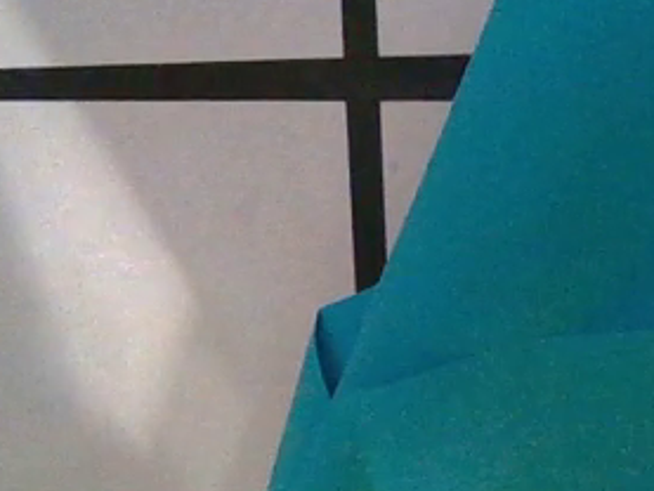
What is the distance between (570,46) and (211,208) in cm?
4.6

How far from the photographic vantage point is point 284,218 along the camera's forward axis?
96 mm

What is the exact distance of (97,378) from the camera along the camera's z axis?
121 millimetres

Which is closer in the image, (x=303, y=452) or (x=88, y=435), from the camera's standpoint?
(x=303, y=452)

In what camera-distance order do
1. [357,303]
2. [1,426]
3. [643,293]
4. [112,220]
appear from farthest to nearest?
[1,426] > [112,220] > [357,303] > [643,293]

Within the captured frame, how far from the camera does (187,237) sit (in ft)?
0.347

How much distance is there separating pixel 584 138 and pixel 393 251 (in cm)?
2.0

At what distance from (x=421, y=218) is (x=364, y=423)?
0.81 inches

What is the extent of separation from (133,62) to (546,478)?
0.206 ft

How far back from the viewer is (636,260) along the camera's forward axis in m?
0.070

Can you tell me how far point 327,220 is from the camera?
0.093 m

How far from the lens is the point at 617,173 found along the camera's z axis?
0.228 feet

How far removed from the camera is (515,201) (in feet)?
0.245

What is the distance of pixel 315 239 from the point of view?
9.4 cm

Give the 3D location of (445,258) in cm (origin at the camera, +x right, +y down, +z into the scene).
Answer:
(1.0, 0.1, 7.9)

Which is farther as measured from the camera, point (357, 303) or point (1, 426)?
point (1, 426)

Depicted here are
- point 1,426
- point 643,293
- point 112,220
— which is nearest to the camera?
point 643,293

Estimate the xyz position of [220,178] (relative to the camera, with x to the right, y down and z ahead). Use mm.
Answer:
(-11, -7, 101)

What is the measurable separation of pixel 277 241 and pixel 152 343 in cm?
2.5

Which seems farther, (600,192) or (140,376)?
(140,376)

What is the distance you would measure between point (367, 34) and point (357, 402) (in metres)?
0.034

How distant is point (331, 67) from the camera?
0.089m

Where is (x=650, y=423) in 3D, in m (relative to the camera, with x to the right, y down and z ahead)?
(0.026, 0.014, 0.072)
